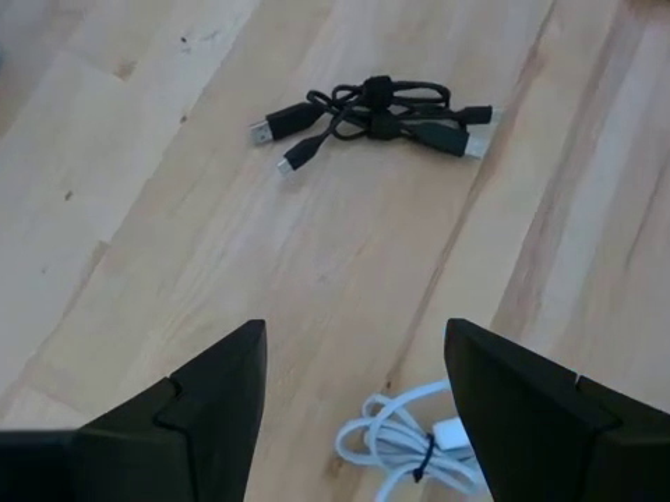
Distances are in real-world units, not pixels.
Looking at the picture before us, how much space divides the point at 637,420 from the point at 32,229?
11.87 inches

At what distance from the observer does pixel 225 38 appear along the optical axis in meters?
0.303

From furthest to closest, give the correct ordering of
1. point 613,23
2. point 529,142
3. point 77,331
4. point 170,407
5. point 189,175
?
point 613,23 → point 529,142 → point 189,175 → point 77,331 → point 170,407

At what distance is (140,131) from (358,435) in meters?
0.230

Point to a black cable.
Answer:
(371, 115)

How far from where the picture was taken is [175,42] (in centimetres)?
29.7

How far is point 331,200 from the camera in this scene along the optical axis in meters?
0.292

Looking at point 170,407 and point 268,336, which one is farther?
point 268,336

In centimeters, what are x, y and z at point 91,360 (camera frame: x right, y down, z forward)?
(-14.2, 6.4, 25.3)

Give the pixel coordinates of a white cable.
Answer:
(399, 445)

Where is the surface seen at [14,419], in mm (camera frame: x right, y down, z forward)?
(-180, 95, 241)

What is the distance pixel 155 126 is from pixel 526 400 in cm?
27.7

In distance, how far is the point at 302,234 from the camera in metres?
0.285

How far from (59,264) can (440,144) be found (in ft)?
0.812

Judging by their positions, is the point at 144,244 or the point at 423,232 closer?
the point at 144,244

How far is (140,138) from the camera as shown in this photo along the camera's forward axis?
28.2cm

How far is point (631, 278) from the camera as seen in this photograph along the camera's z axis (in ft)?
1.021

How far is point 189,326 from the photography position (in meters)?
0.265

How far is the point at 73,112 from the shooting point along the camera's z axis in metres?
0.279
